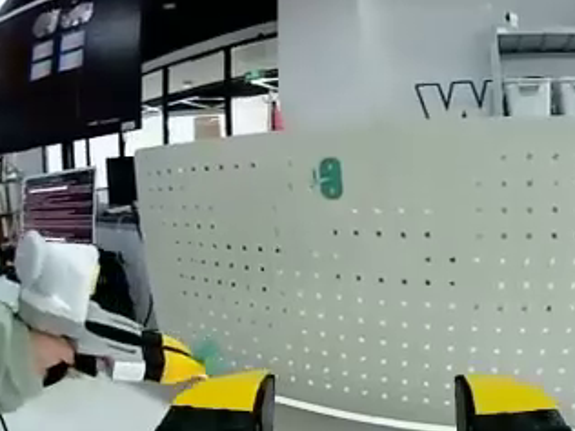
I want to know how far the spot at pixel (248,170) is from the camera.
46.3cm
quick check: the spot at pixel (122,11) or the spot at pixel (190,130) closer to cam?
the spot at pixel (122,11)
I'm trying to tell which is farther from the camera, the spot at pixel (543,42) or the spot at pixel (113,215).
the spot at pixel (113,215)
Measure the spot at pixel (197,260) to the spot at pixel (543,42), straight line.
246.5cm
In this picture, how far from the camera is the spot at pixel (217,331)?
54.5cm
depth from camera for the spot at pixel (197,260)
53.7cm
